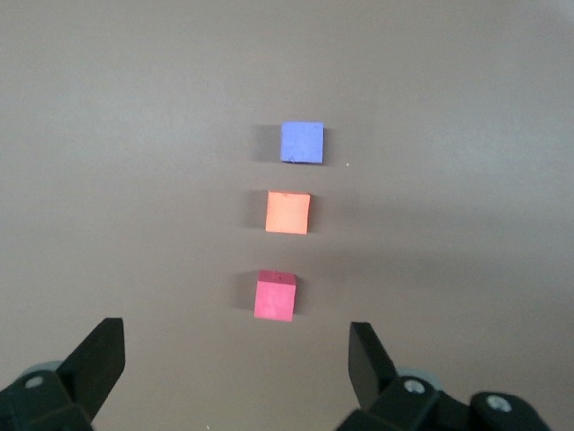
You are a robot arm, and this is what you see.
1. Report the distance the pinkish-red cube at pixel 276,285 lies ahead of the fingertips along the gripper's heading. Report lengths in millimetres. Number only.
426
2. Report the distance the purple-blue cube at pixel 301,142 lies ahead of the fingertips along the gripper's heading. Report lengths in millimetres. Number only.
424
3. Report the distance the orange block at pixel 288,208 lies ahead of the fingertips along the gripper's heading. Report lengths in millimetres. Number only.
419
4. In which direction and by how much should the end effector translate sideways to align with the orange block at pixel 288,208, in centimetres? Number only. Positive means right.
+5.0
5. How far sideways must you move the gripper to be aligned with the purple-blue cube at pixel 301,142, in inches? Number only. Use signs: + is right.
+2.7
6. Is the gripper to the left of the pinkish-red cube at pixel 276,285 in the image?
yes
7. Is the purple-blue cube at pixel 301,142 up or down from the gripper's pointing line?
up
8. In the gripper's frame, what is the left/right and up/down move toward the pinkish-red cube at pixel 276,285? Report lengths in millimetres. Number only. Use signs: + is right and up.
(+33, -112)
